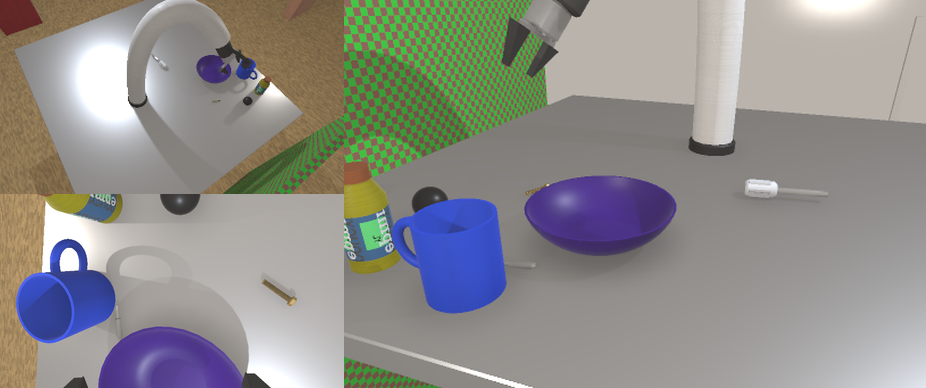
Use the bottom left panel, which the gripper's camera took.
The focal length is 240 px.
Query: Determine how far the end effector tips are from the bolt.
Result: around 0.192 m
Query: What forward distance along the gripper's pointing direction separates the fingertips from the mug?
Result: around 0.180 m
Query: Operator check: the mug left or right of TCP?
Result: left
